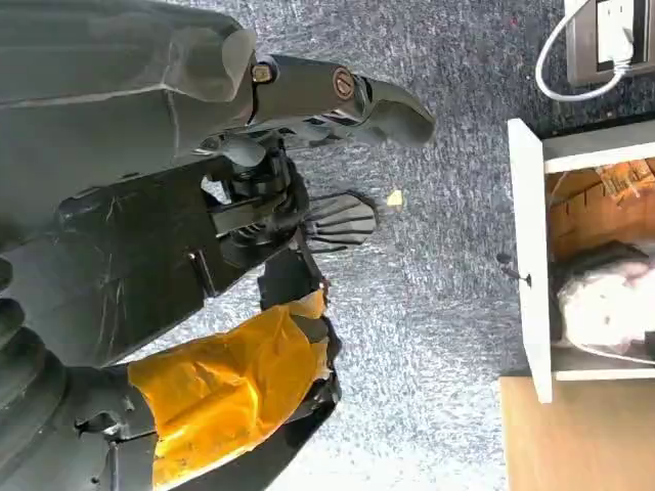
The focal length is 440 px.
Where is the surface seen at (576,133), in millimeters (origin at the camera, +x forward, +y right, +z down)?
(754, 424, -191)

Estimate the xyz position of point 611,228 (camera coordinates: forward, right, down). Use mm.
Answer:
(784, 505, -30)

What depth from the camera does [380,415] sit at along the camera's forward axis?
1162 millimetres

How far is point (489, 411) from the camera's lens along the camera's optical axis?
1073 millimetres

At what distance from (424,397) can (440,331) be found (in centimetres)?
20.7

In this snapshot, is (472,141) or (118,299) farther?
(472,141)

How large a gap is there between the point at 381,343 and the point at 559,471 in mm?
434

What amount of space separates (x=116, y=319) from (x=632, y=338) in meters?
0.872

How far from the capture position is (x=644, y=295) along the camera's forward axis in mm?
766

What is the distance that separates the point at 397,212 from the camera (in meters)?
0.909

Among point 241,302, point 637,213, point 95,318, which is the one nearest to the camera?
point 95,318

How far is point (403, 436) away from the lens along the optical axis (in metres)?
1.173

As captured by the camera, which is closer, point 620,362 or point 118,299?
point 118,299

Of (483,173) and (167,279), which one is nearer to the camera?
(167,279)

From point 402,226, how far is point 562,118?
34.6 centimetres

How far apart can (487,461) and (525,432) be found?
0.989 feet

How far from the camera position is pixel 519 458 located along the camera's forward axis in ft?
2.832

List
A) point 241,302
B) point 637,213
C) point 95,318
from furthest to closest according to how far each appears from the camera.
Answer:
point 241,302 → point 637,213 → point 95,318

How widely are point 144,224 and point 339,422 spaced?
108.3 centimetres

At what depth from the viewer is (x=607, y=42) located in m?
0.709

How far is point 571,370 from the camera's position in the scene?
2.722 ft

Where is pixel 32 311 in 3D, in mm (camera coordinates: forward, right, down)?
(220, -150, 33)

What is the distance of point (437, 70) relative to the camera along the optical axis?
2.562 ft
